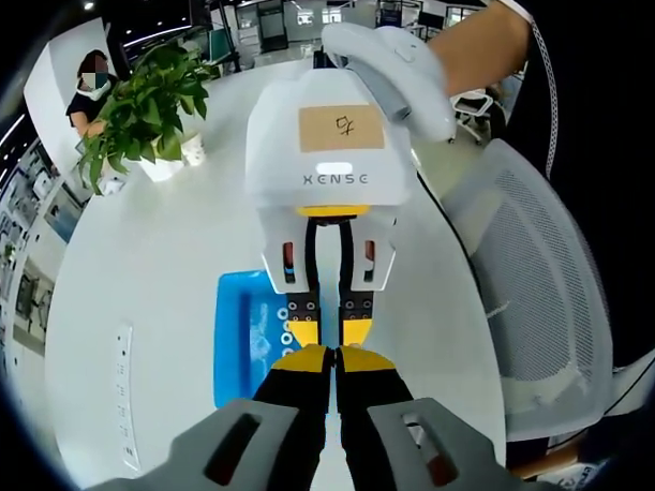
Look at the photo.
Camera-to-spot at pixel (172, 259) range in meters?

It's roughly 0.338 meters from the lens.

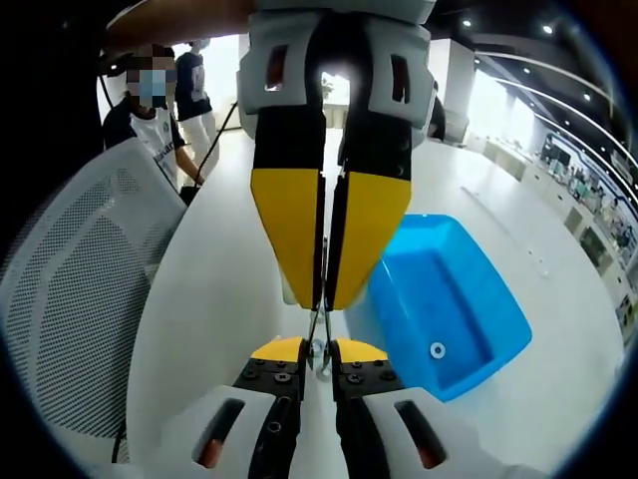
Camera-to-spot at pixel (400, 162) range in meters?

It's roughly 0.060 meters from the lens.

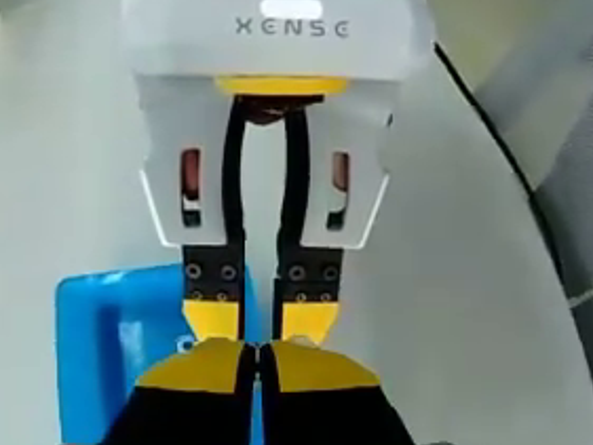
Camera-to-spot at pixel (558, 368) range in meters?

It's roughly 0.277 meters from the lens.

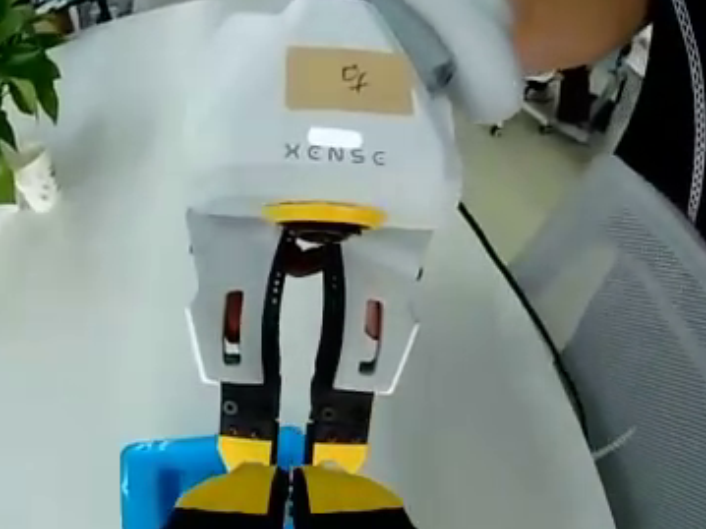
Camera-to-spot at pixel (225, 345) range in meters?

It's roughly 0.142 meters from the lens.

